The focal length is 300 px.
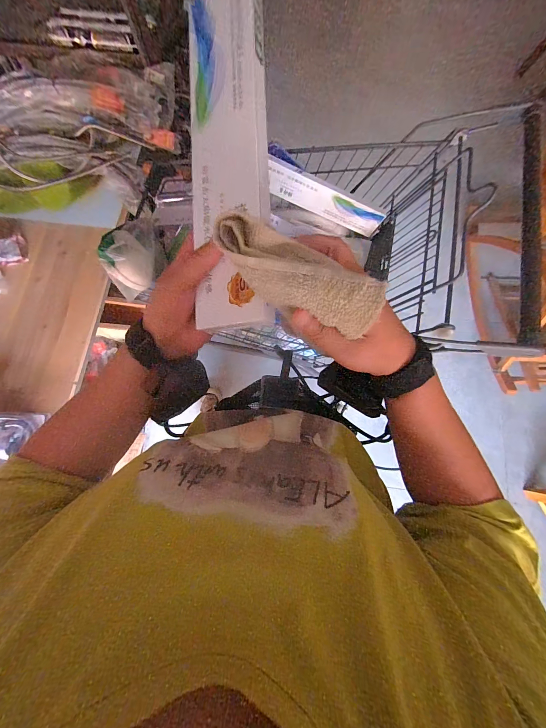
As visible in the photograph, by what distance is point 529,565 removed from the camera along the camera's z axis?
0.829 ft

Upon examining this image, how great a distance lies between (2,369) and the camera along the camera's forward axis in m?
0.813

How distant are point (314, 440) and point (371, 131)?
2.378 feet

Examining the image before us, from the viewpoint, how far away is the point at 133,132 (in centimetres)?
102.2

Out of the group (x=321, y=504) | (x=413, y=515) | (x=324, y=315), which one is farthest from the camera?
(x=413, y=515)

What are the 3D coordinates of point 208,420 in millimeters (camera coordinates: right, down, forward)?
(-86, 75, 393)

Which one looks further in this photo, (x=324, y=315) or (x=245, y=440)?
(x=245, y=440)

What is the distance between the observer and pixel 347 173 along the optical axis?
0.752 meters

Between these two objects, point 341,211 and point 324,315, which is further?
point 341,211

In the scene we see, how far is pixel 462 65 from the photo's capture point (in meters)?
0.580

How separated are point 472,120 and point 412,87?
143 millimetres

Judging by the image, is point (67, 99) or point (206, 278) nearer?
point (206, 278)

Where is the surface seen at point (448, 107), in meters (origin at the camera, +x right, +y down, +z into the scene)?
(0.364, -0.532, 0.615)

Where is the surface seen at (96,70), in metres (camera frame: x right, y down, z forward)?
(-0.627, -1.041, 1.052)

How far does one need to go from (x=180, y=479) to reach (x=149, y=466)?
0.097ft

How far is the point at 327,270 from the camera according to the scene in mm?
195

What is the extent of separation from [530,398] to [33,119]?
2290 mm

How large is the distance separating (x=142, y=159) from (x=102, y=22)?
0.512m

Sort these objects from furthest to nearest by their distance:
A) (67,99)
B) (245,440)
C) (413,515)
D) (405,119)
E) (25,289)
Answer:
(67,99) > (25,289) > (405,119) > (413,515) > (245,440)

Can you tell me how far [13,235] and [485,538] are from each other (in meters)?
1.305

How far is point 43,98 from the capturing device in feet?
3.290

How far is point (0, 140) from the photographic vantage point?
997mm

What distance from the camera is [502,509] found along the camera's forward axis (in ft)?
0.887
